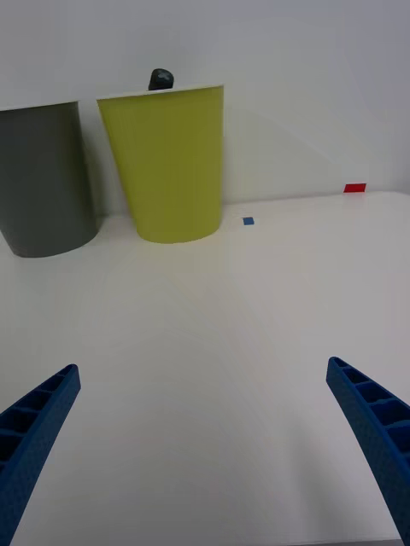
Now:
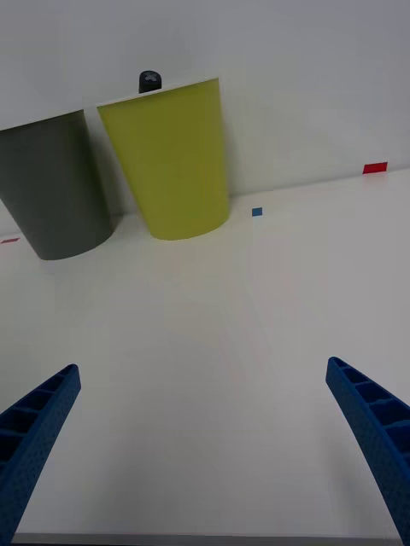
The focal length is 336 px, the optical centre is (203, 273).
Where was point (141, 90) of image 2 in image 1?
[151, 87]
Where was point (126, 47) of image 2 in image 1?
[127, 45]
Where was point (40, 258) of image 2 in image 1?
[17, 255]
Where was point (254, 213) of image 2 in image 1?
[245, 222]
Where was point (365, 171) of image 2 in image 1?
[345, 190]
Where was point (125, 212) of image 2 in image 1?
[110, 213]
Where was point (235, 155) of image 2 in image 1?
[226, 164]
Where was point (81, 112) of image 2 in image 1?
[75, 104]
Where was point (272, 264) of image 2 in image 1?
[272, 272]
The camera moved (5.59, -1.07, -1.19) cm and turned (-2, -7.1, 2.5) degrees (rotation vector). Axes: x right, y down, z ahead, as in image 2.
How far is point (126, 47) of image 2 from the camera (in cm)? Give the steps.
Same point in image 1: (127, 45)
Lens distortion: too large to triangulate
Estimated depth: about 57.8 cm
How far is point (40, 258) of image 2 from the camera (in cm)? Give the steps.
Same point in image 1: (17, 255)
Lens distortion: small
Without the rotation = (17, 255) rotated by (2, 7.1, -2.5) degrees = (67, 251)
Shift in x = 67 - 40 = 27 px
Pixels from centre = 67 - 203 = -136 px
Depth = (focal length * move right - pixels from centre * move ahead) / shift = (336 * 5.59 - (-136) * (-1.19)) / 27 = (1878.24 - 161.84) / 27 = 1716.4 / 27 = 63.6 cm
